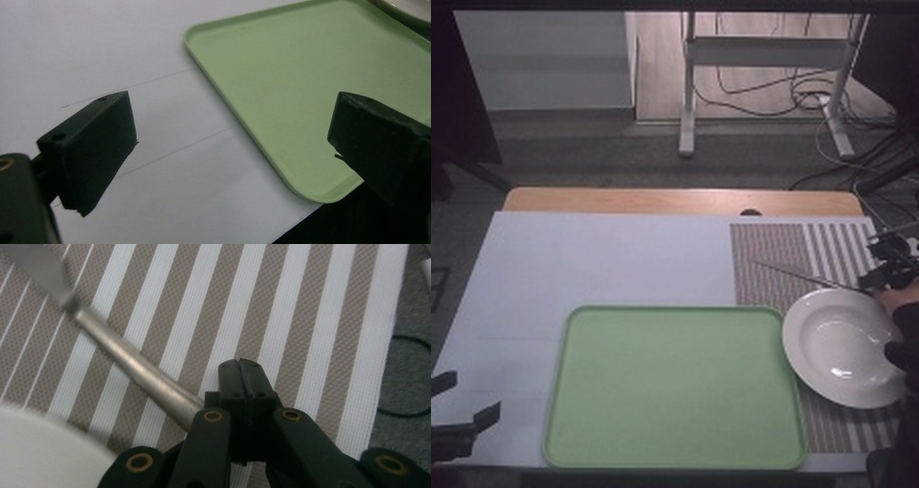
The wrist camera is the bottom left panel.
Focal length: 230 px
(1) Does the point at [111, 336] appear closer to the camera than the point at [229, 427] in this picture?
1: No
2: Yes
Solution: 1
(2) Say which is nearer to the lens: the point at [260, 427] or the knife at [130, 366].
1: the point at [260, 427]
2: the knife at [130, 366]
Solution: 1
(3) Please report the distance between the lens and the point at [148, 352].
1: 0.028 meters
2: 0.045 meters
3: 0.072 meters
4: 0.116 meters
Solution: 4
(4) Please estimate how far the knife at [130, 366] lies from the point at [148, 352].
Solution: 0.011 meters
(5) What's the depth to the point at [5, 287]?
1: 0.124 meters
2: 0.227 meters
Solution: 1
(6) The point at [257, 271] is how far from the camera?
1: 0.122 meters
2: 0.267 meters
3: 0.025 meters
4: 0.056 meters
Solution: 1
